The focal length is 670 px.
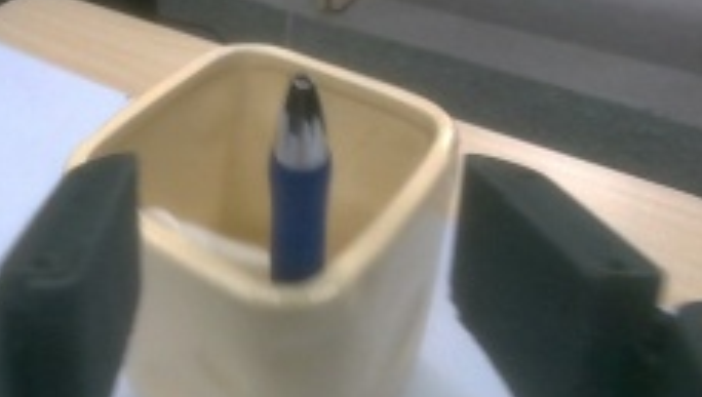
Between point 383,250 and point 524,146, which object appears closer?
point 383,250

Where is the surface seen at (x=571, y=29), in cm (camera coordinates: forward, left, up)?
(178.4, -54.8, 43.2)

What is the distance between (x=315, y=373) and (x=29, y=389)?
0.10 metres

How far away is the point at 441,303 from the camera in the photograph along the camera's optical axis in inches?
11.14

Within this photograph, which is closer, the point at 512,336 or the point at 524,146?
the point at 512,336

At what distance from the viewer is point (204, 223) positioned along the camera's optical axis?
9.02 inches

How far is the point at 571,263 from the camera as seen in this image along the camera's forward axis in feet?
0.25

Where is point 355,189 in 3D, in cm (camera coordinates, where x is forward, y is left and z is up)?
(21.5, -0.1, 0.3)

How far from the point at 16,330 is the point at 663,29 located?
1.97m

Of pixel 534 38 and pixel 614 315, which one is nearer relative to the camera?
pixel 614 315

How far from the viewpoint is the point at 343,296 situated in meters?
0.14

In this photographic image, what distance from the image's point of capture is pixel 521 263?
86mm

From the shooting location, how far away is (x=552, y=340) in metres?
0.08

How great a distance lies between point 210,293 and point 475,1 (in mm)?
1845

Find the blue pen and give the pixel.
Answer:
(300, 192)

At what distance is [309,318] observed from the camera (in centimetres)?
14.2

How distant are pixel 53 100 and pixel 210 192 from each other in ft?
0.63

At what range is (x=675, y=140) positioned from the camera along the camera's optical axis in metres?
1.49
